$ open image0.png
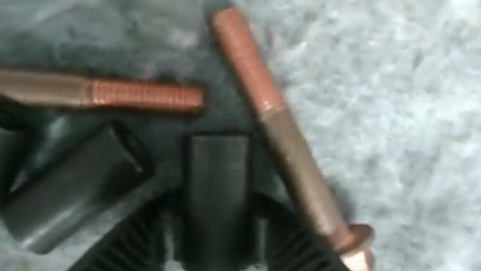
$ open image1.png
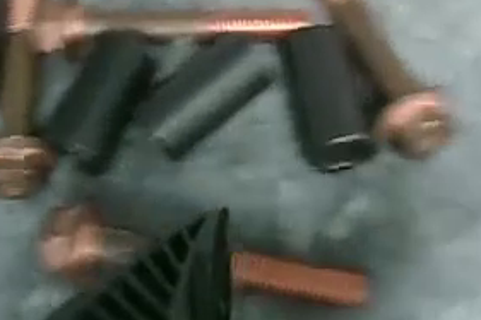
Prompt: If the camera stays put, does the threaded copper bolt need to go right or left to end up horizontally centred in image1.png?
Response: right

